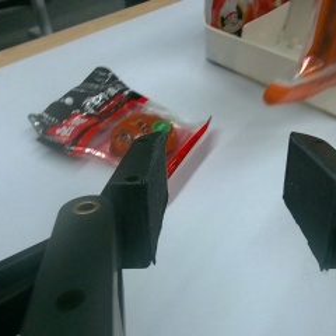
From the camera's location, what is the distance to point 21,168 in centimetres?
28.3

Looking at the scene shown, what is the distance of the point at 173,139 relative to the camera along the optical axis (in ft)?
0.929

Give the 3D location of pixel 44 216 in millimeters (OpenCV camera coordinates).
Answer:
(-95, 37, 250)

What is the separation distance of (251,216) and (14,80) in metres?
0.311

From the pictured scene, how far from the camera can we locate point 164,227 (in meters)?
0.241

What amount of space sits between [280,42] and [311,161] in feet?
1.373

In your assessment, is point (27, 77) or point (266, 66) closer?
point (266, 66)

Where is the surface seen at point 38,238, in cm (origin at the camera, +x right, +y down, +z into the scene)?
(-9.4, 5.2, 23.7)

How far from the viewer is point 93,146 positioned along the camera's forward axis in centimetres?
28.4

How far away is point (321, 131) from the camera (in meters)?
0.320

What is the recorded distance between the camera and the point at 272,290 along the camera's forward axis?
0.674 ft

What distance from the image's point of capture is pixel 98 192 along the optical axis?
10.42 inches

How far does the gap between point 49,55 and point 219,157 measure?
273 millimetres

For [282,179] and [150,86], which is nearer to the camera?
[282,179]

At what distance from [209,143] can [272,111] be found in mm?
97

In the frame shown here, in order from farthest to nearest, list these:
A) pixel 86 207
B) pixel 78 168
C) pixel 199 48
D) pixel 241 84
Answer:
1. pixel 199 48
2. pixel 241 84
3. pixel 78 168
4. pixel 86 207

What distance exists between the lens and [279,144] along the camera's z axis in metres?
0.305

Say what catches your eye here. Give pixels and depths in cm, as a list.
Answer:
- packet (111, 119): 30.4 cm
